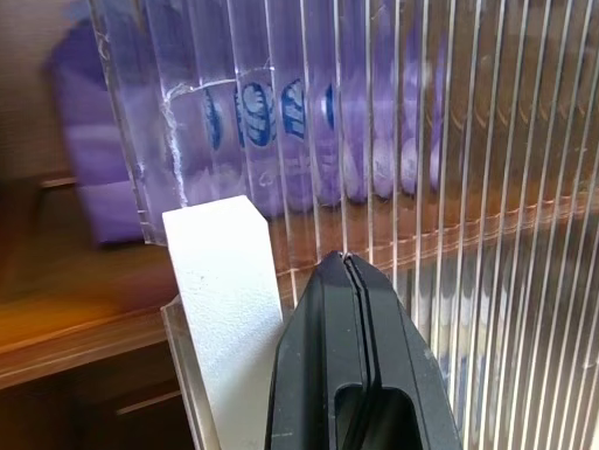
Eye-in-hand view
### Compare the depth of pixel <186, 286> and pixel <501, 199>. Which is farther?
Pixel <501, 199>.

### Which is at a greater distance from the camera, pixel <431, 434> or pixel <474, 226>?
Pixel <474, 226>.

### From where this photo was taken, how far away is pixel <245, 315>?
~9.4 cm.

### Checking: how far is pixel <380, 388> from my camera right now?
~6.8 cm.

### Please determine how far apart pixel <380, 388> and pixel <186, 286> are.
~4.4 cm.

